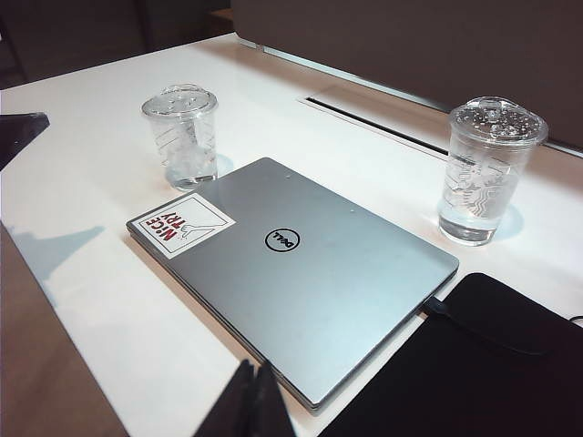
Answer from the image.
Could the robot's hand less easily wrap fully around the laptop than around the coffee cup?
yes
To bring the coffee cup to the middle of the view, should the image content be dragged right or left?
right
The coffee cup is bigger than the laptop in real life: false or true?
false
Which way do you tap the coffee cup, right or left in this view, to open the gap between it and the laptop?
left
If the photo is rotated 90 degrees clockwise, which ends up farther right: the laptop or the coffee cup?
the coffee cup
